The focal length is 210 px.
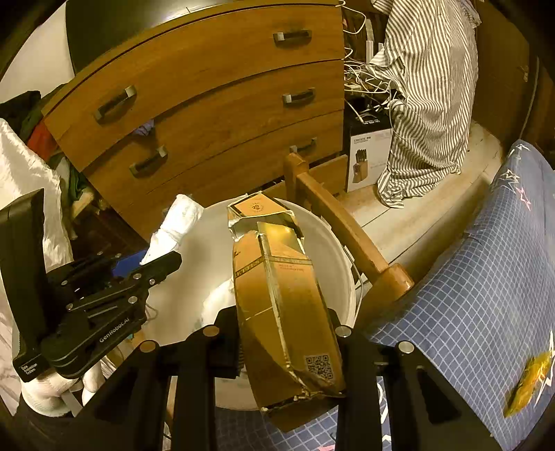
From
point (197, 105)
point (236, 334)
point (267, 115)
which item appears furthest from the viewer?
point (267, 115)

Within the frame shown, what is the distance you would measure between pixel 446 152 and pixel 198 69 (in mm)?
1158

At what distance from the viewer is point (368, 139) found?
0.674 m

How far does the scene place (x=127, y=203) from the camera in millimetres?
460

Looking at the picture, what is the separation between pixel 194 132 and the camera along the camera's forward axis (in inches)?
16.74

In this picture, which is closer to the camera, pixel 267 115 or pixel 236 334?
pixel 236 334

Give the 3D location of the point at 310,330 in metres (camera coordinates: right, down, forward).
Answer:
(0.013, 0.036, 0.076)

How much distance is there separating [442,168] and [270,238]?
3.947 feet

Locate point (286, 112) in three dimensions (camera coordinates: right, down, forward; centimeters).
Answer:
(2.5, -33.3, 49.7)

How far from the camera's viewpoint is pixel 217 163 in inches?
20.60

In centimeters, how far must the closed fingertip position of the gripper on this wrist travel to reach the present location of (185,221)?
10.4

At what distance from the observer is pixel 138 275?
0.420ft

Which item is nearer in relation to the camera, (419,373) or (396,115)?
(419,373)

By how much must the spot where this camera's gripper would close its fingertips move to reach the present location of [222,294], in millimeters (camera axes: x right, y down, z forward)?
(-88, 53, 192)

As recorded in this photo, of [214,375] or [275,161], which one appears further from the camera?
[275,161]

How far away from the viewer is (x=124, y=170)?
0.392 meters

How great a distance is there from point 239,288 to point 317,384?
5.4 centimetres

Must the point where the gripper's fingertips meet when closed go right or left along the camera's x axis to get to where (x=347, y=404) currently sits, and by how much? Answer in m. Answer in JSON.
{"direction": "right", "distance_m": 0.020}

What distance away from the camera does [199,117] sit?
402mm

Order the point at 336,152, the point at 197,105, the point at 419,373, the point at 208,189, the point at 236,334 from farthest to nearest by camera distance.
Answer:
the point at 336,152 > the point at 208,189 > the point at 197,105 > the point at 236,334 > the point at 419,373

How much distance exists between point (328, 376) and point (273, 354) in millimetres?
21

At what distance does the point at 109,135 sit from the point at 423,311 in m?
0.610

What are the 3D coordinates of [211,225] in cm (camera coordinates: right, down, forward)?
(-8.6, -1.6, 26.9)

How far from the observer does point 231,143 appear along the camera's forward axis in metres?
0.498

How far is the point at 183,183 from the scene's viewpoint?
51.3 cm

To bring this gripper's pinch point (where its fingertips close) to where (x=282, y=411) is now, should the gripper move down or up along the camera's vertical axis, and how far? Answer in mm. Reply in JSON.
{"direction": "down", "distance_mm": 26}

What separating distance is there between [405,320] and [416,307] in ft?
0.071
